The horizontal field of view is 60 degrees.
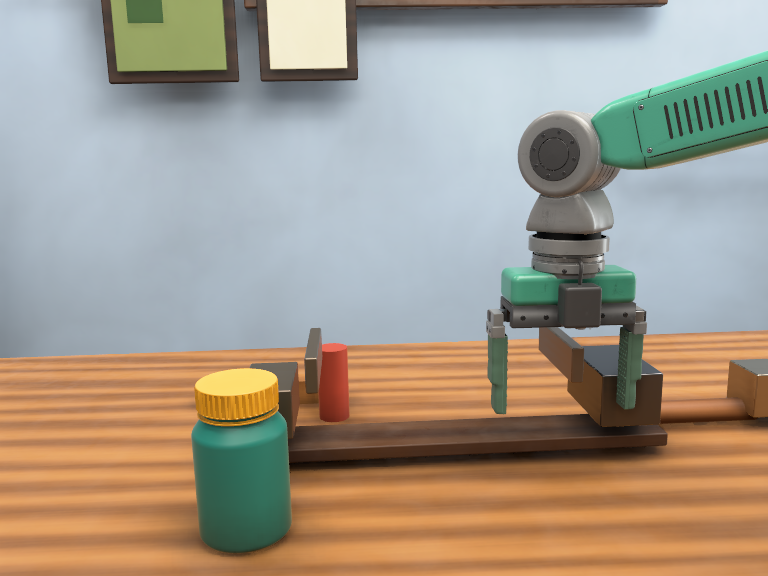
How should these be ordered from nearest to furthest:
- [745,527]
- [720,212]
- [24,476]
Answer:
[745,527]
[24,476]
[720,212]

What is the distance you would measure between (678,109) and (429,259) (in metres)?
1.283

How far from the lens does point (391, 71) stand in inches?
65.86

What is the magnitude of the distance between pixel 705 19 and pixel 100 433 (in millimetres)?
1701

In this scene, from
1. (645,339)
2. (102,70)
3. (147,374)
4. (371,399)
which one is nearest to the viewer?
(371,399)

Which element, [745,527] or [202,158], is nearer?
[745,527]

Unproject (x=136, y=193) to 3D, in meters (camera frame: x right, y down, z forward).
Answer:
(-0.631, -0.241, 1.695)

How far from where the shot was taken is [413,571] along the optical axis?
49.8cm

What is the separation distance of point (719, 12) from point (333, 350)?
4.954 ft

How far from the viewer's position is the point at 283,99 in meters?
1.671

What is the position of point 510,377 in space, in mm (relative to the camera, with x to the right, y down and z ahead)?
(175, 124, 921)

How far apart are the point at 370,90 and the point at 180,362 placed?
941 millimetres

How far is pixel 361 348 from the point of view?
1073mm

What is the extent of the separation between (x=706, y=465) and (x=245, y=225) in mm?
1312

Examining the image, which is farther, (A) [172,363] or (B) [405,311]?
(B) [405,311]

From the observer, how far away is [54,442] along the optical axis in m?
0.740

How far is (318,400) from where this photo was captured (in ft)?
2.752

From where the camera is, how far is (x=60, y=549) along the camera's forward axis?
0.536 m

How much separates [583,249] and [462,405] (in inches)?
12.71

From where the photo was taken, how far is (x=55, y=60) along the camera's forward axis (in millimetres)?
1622

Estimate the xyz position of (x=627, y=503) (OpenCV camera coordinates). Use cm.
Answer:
(21.5, 19.0, 58.7)

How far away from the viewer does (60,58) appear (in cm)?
162.2

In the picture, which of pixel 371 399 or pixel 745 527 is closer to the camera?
pixel 745 527
